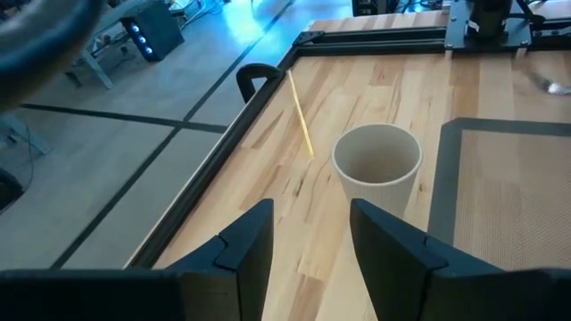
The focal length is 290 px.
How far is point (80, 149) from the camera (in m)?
2.459
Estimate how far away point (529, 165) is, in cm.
34.5
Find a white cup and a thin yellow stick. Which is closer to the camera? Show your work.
White cup: pixel (377, 151), depth ≈ 31.7 cm
Thin yellow stick: pixel (290, 76), depth ≈ 62.1 cm
Depths: 31.7 < 62.1
Closer: white cup
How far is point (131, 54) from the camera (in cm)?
379.8
